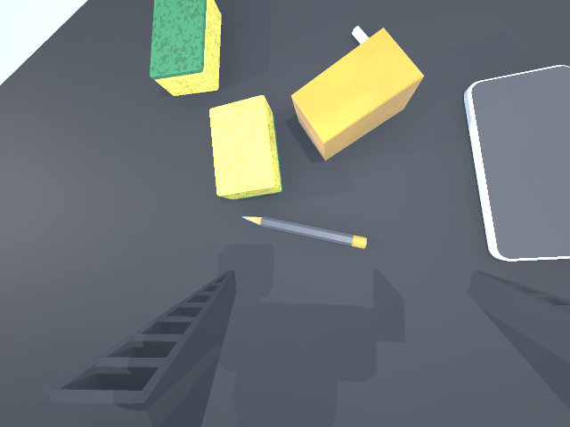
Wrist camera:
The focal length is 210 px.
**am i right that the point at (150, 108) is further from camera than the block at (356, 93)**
yep

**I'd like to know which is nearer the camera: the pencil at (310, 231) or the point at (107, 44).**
The pencil at (310, 231), I think.

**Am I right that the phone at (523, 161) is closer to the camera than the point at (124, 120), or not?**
yep

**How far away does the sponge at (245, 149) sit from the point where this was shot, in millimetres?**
Maybe 190 millimetres.

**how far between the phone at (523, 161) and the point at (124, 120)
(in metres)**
roughly 0.419 metres

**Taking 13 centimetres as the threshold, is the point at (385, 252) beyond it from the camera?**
yep

